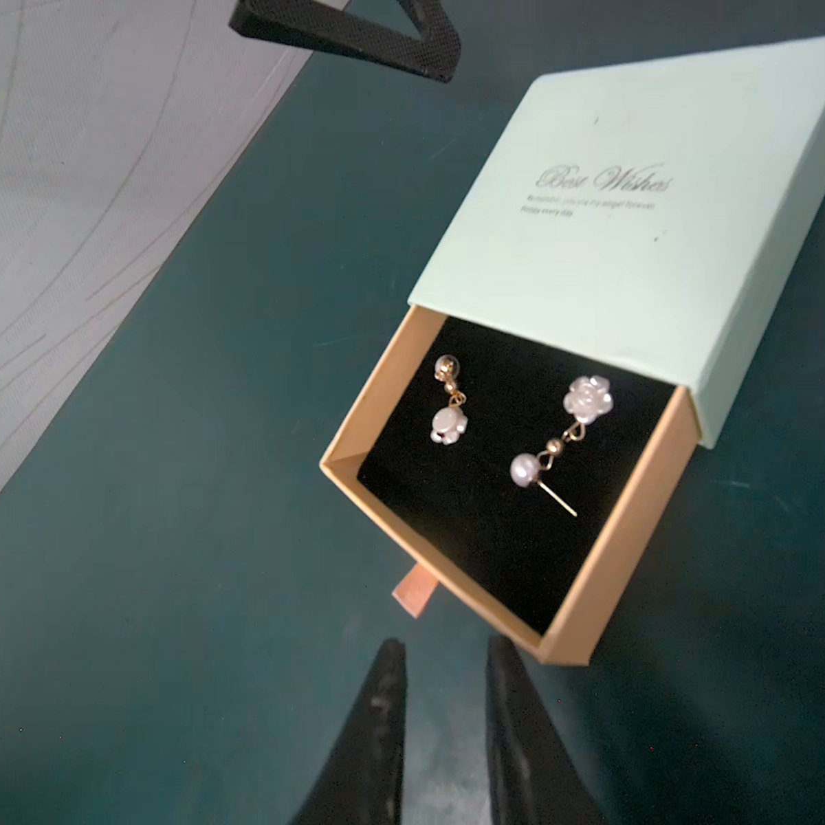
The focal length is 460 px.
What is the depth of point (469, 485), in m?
0.13
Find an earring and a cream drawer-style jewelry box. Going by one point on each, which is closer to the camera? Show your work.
Earring: at (447, 422), depth ≈ 14.4 cm
Cream drawer-style jewelry box: at (622, 242), depth ≈ 11.9 cm
Comparison: 11.9 < 14.4
Closer: cream drawer-style jewelry box
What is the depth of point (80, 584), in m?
0.27
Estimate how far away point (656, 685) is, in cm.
11.0
